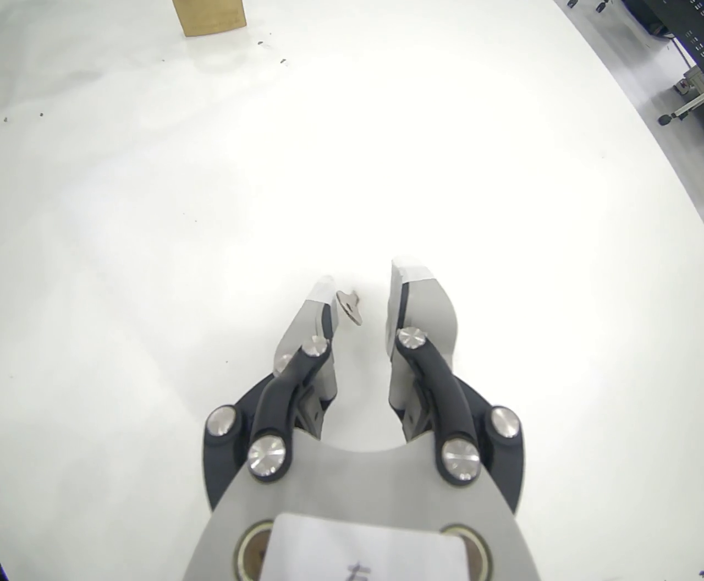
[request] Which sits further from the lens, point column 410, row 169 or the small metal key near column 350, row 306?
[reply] It's point column 410, row 169.
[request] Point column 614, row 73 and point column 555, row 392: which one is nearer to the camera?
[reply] point column 555, row 392
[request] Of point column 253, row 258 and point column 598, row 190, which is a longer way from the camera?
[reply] Point column 598, row 190 sits farther back.
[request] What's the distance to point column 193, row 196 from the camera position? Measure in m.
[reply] That's 0.149 m.
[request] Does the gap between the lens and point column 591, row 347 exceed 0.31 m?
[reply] No.
